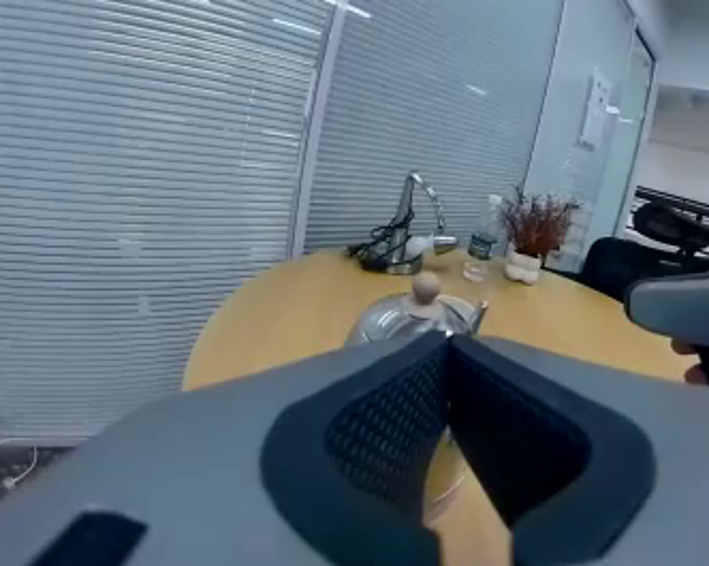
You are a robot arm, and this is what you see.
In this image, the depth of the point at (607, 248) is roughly 85.1 cm.
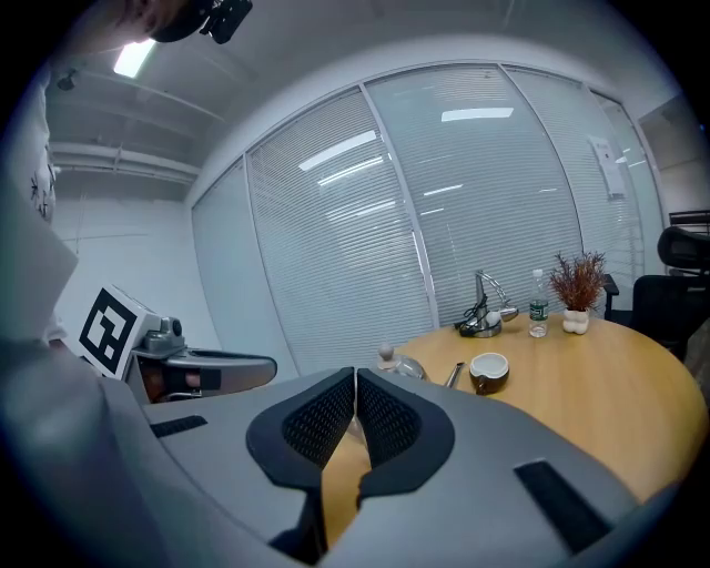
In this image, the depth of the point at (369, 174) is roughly 84.7 cm.
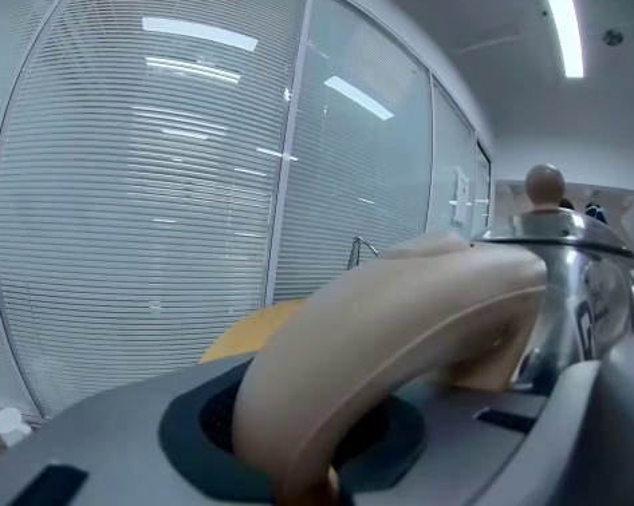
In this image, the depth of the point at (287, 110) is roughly 67.4 cm.
